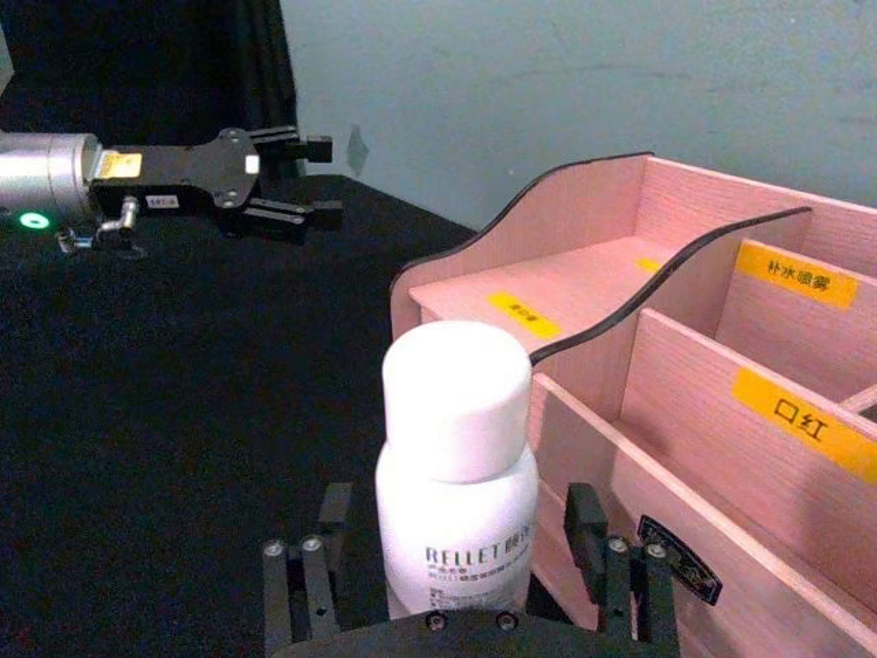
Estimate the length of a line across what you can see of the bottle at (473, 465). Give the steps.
Real size ≈ 4.1 cm
Edges: (376, 472), (535, 462)
Size in the image = √((535 − 376)² + (472 − 462)²) = 159 px
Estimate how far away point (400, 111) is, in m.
0.686
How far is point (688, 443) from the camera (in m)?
0.224
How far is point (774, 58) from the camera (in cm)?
33.2
